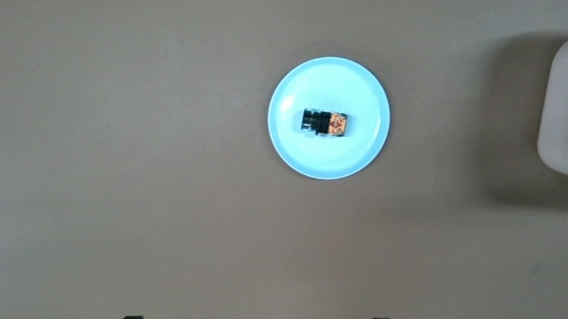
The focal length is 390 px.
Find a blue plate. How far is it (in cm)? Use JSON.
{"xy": [326, 84], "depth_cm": 59.2}
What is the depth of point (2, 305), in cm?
75.2
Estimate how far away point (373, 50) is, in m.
0.58
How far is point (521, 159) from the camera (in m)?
0.58
